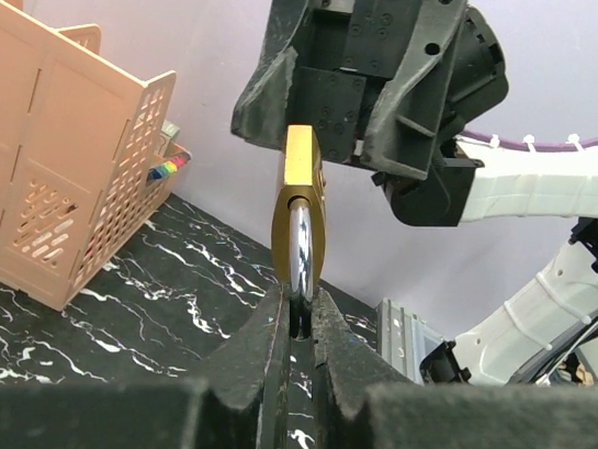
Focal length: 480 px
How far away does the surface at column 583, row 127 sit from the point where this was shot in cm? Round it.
70 centimeters.
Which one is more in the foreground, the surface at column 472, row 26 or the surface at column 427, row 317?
The surface at column 472, row 26.
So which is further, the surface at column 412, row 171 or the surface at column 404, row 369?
The surface at column 404, row 369.
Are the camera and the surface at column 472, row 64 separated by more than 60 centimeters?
No.
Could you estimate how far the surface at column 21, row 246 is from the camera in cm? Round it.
48 centimeters.
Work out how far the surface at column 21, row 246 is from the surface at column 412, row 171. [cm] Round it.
41 centimeters.
